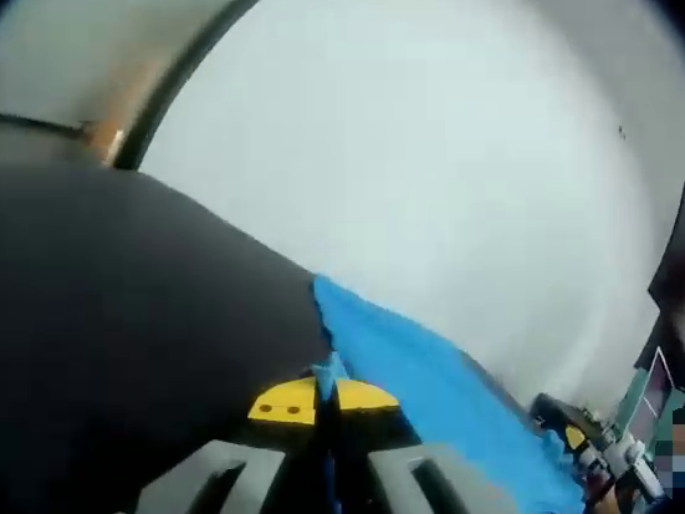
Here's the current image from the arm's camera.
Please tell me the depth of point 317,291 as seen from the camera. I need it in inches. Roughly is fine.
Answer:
20 inches
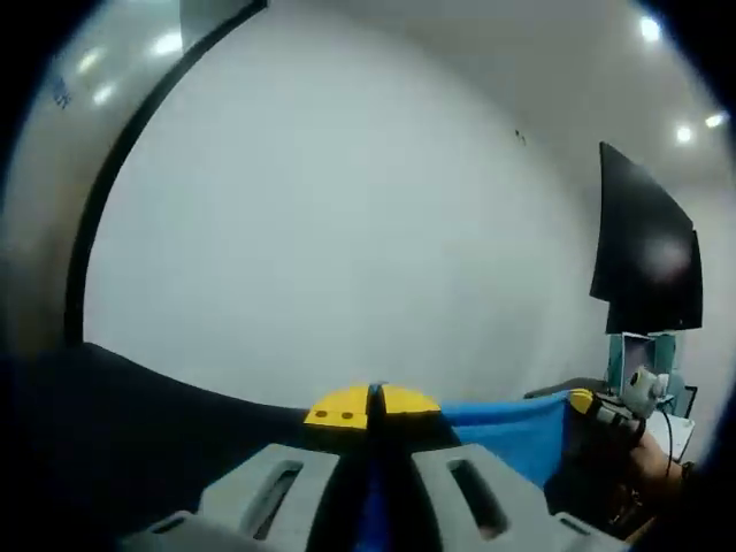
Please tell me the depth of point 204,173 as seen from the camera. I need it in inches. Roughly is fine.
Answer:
20 inches
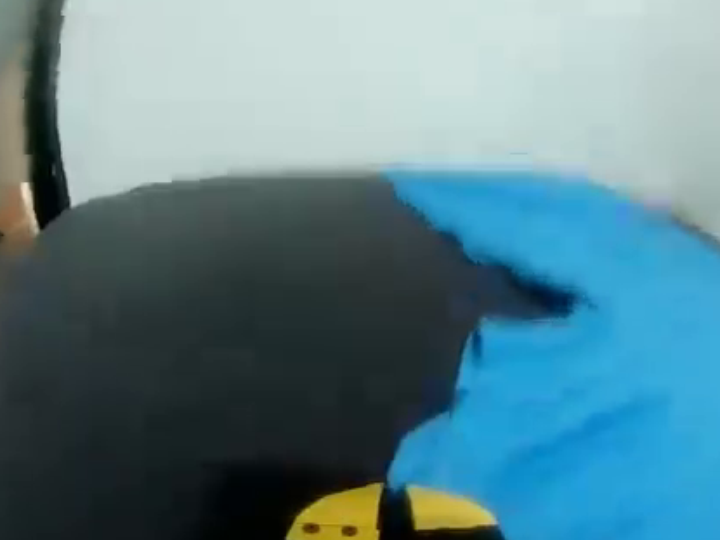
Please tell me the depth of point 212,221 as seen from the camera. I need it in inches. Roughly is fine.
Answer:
14 inches
